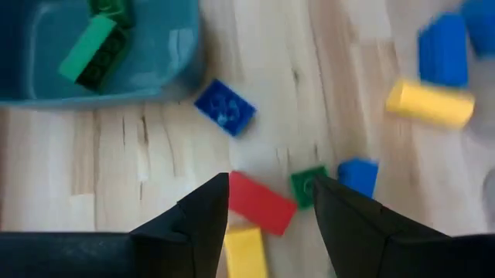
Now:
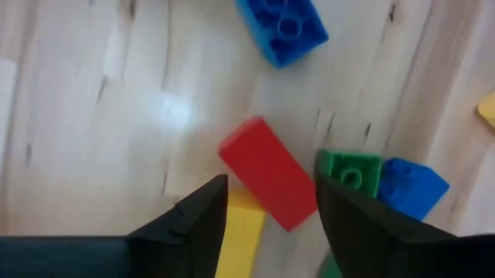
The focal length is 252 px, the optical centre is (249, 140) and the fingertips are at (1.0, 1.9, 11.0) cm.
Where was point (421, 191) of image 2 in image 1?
[360, 178]
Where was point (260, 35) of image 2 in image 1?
[217, 124]
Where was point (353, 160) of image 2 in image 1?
[307, 172]
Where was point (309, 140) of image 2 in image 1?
[278, 171]
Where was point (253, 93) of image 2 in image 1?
[229, 157]
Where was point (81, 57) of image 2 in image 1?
[125, 176]
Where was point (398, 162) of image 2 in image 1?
[341, 162]
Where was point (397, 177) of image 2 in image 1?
[345, 174]
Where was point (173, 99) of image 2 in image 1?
[183, 179]
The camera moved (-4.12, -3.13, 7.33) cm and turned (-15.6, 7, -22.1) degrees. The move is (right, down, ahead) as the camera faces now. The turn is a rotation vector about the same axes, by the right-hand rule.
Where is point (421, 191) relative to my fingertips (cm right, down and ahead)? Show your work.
Same point in image 1: (360, 178)
Lens distortion: small
With the camera's turn undone = (360, 178) rotated by (15.6, -7, 22.1) degrees = (315, 141)
Disparity in x = 315 - 421 = -106 px
Pixels from centre = 315 - 249 = 66 px
Depth = (focal length × move right - pixels from centre × move ahead) / disparity = (252 × (-4.12) - 66 × 7.33) / (-106) = (-1038.24 - 483.78) / (-106) = -1522.02 / (-106) = 14.4 cm
Right of the camera = (x - centre x) × depth / focal length = (421 - 249) × 14.4 / 252 = 9.8 cm
Down from the camera = (y - centre y) × depth / focal length = (191 - 140) × 14.4 / 252 = 2.9 cm
Offset = (right, down, depth) - fingertips = (9.8, 2.9, 14.4) - (1.0, 1.9, 11.0) = (8.8, 1.0, 3.4) cm
Between the fingers? no
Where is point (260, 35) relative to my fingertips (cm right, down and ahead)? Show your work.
Same point in image 1: (217, 124)
Lens distortion: small
With the camera's turn undone = (217, 124) rotated by (15.6, -7, 22.1) degrees = (206, 34)
Disparity in x = 206 - 260 = -54 px
Pixels from centre = 206 - 249 = -43 px
Depth = (focal length × move right - pixels from centre × move ahead) / disparity = (252 × (-4.12) - (-43) × 7.33) / (-54) = (-1038.24 - (-315.19)) / (-54) = -723.05 / (-54) = 13.4 cm
Right of the camera = (x - centre x) × depth / focal length = (260 - 249) × 13.4 / 252 = 0.6 cm
Down from the camera = (y - centre y) × depth / focal length = (35 - 140) × 13.4 / 252 = -5.6 cm
Offset = (right, down, depth) - fingertips = (0.6, -5.6, 13.4) - (1.0, 1.9, 11.0) = (-0.4, -7.5, 2.4) cm
Between the fingers? no
